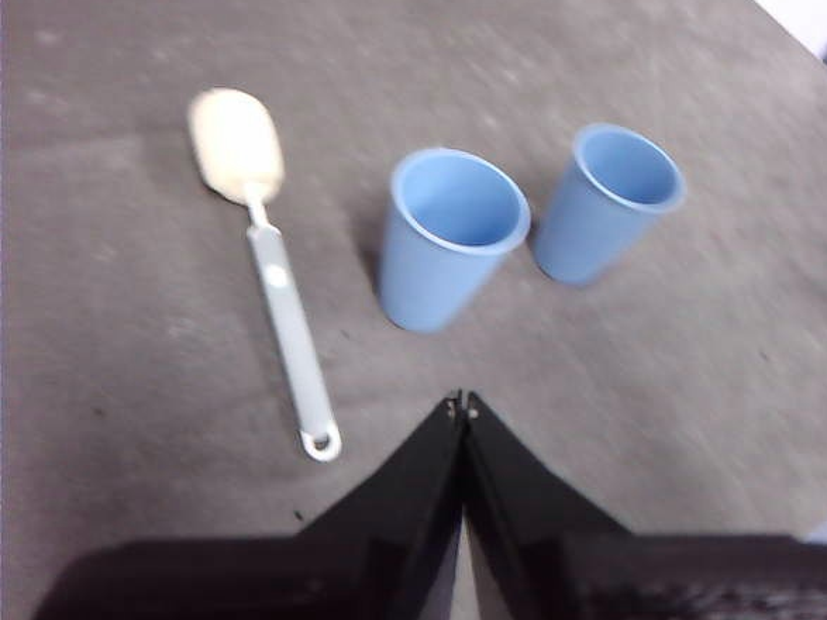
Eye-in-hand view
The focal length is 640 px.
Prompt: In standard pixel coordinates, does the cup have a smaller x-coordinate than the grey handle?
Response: no

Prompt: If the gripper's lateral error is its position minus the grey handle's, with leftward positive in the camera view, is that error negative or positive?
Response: negative

